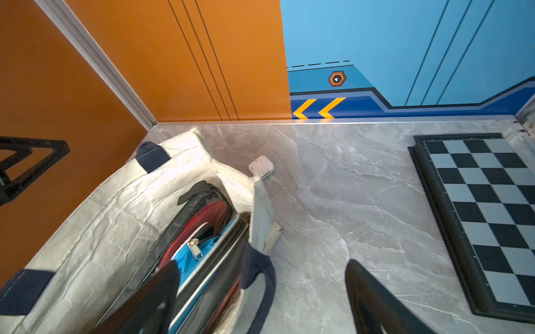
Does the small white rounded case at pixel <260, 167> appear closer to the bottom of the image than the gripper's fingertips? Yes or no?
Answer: No.
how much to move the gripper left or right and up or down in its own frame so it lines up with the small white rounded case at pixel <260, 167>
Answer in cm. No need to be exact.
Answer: 1 centimetre left, then 15 centimetres down.
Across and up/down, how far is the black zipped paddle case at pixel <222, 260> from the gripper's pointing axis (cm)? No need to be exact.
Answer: Move 5 centimetres left and 13 centimetres down.
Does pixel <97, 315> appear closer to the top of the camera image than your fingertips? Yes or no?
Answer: No.
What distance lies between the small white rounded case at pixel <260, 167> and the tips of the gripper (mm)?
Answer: 431 millimetres.
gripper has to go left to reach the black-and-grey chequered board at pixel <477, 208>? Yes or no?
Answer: No.
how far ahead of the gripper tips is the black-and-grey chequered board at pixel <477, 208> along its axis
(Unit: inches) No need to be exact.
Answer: 8 inches.
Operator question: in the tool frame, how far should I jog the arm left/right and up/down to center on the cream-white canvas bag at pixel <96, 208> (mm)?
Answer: The gripper should go 224 millimetres left and 75 millimetres down.
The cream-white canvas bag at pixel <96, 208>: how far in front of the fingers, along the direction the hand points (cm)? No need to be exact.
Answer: 14 centimetres.
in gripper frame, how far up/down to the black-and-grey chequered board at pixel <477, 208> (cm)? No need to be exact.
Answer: 13 centimetres down.
